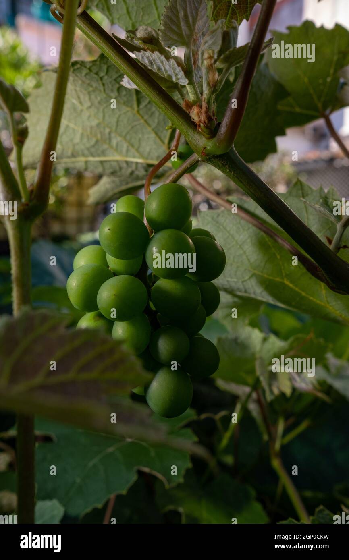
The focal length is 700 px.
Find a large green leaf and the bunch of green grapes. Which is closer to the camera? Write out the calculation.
Large green leaf: pixel (101, 464), depth ~ 42.7 cm
Bunch of green grapes: pixel (154, 292), depth ~ 24.2 cm
Depths: 24.2 < 42.7
Closer: bunch of green grapes
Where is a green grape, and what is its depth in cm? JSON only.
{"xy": [169, 393], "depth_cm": 23.5}
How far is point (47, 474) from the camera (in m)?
0.429
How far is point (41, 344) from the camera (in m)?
0.178
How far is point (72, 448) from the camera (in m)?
0.446
